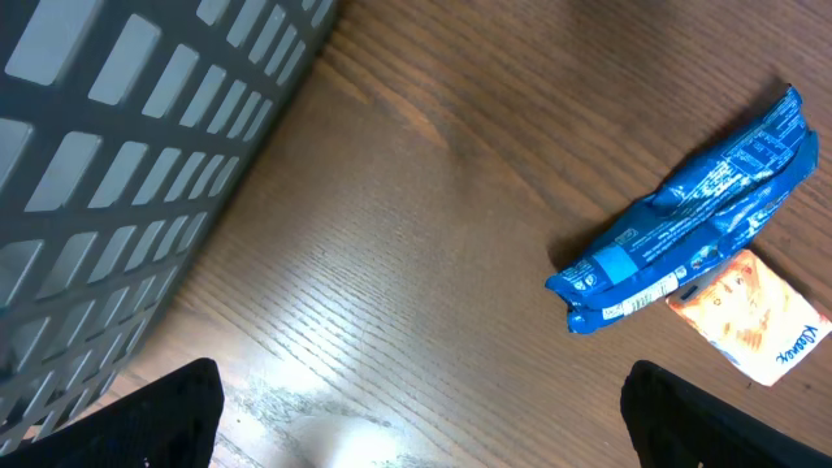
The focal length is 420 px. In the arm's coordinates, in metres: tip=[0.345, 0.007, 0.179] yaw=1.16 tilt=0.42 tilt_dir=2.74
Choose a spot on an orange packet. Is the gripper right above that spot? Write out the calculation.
Orange packet: pixel (741, 306)
Where the gripper would land: (418, 274)
Error right in the image ≈ 0.193 m
Error up in the image ≈ -0.012 m
Image right, in the arm's axes = (cos(yaw), sin(yaw)) = (cos(1.16), sin(1.16)) = (0.399, 0.917)
Image up, in the arm's axes = (-sin(yaw), cos(yaw)) = (-0.917, 0.399)
Move = error right × image right + error up × image up = 0.193 × (0.399, 0.917) + (-0.012) × (-0.917, 0.399) = (0.088, 0.172) m
New position = tip + move = (0.345, 0.007) + (0.088, 0.172) = (0.433, 0.179) m
Length of the move = √(0.088² + 0.172²) = 0.193 m
Lined up (within 0.02 m)? 0.193 ≥ 0.02, so no
